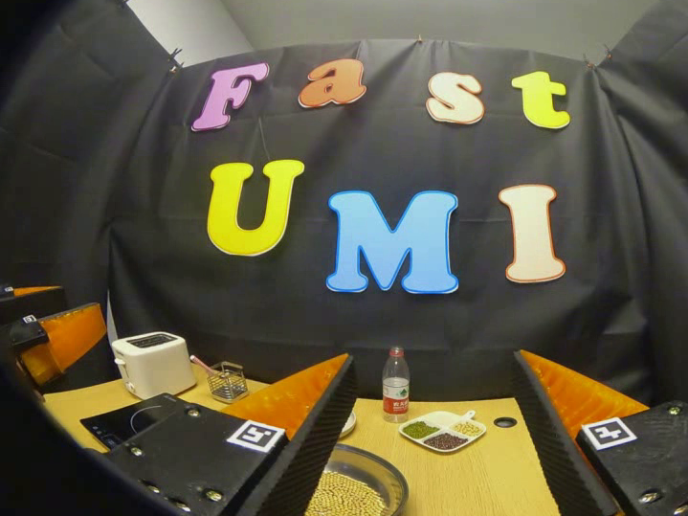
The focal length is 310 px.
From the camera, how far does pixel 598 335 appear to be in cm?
58.6

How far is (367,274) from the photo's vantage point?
2.624 feet

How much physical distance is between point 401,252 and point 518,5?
236.5cm

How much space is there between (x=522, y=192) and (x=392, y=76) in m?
0.61

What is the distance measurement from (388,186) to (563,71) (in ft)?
2.72

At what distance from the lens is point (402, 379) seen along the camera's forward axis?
0.64 meters

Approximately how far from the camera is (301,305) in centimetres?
83.5

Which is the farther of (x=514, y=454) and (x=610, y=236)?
(x=610, y=236)

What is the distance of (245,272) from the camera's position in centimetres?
88.4

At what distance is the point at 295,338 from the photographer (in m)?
0.83

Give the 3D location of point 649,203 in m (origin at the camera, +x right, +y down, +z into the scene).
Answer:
(0.745, -0.141, 0.473)

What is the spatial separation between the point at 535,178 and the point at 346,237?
552mm

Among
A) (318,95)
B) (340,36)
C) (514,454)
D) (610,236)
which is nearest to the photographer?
(514,454)

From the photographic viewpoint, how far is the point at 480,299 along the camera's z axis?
714 millimetres

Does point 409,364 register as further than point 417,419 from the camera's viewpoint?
Yes

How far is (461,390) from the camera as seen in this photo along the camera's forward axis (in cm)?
70.8

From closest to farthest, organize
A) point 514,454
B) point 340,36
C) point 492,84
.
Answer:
point 514,454 < point 492,84 < point 340,36

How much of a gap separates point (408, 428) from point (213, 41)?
9.644 ft

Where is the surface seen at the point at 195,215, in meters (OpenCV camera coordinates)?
(-0.504, -0.140, 0.937)

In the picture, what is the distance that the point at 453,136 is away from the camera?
77.2 centimetres

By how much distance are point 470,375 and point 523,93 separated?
3.243 ft

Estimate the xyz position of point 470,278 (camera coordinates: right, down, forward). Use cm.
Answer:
(31.3, 6.2, 72.6)

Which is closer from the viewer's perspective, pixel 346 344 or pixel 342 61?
pixel 346 344
